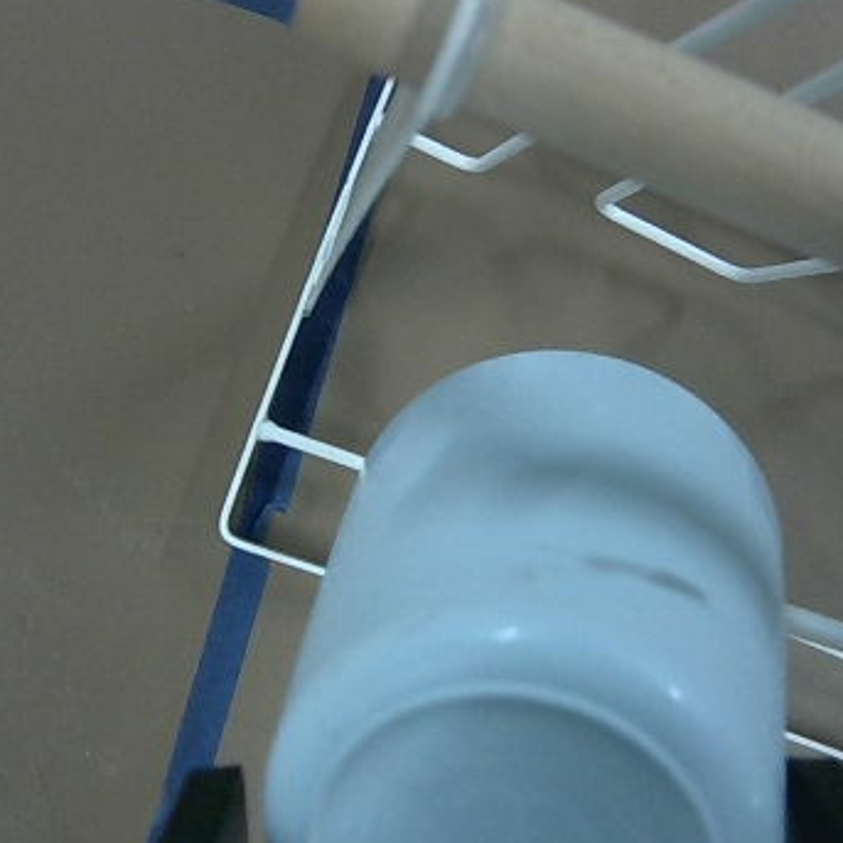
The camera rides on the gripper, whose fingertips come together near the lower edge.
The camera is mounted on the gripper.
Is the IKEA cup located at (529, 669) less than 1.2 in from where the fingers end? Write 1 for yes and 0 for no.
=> 0
